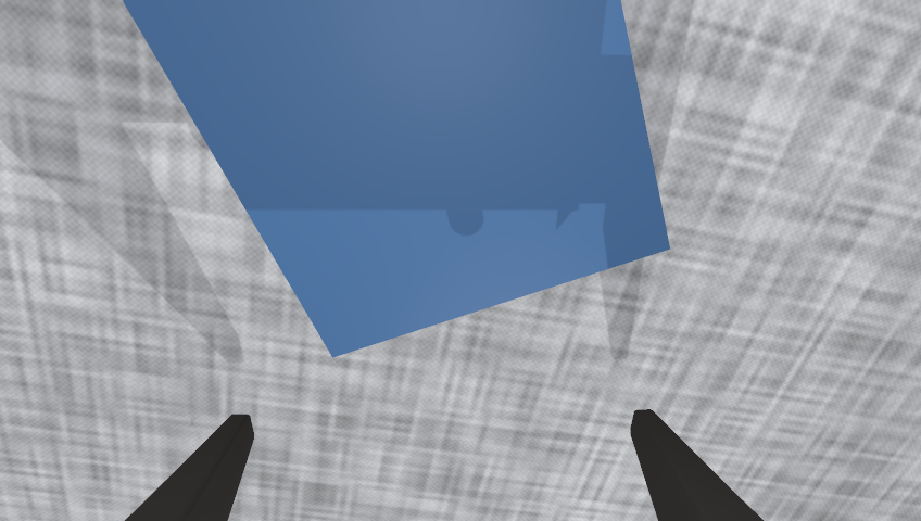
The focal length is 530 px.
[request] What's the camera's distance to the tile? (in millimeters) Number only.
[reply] 75
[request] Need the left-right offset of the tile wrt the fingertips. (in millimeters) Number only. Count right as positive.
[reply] -3
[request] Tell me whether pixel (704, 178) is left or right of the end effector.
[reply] right
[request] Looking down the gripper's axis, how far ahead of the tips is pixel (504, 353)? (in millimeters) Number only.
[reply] 9
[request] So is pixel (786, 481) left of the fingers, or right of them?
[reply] right
